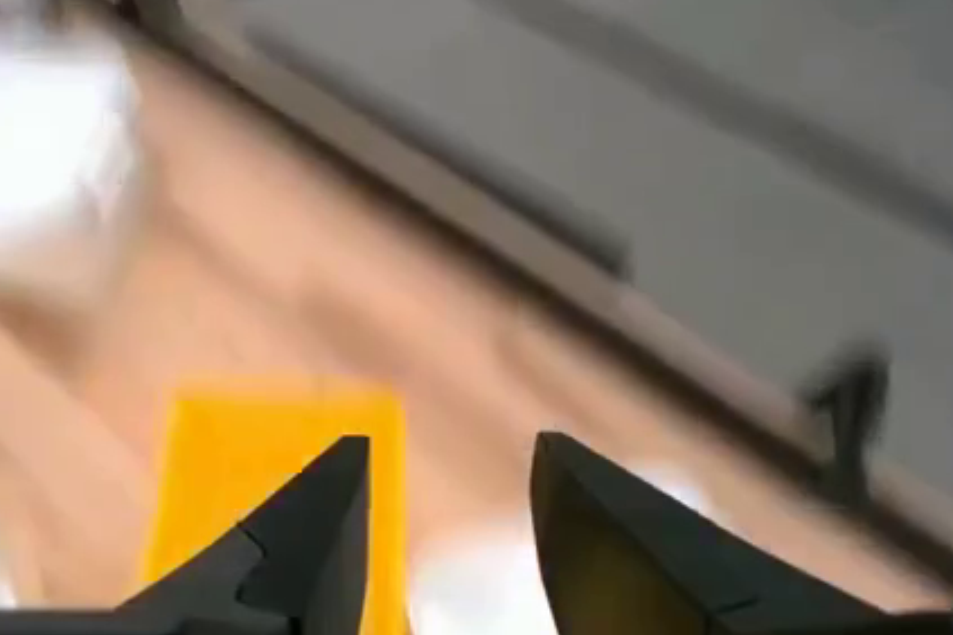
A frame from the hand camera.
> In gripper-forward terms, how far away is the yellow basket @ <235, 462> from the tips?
23.6 centimeters forward.
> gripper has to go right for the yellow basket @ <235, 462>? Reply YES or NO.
NO
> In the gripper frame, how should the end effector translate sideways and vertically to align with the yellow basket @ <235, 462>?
8.5 centimeters left, then 13.7 centimeters down.
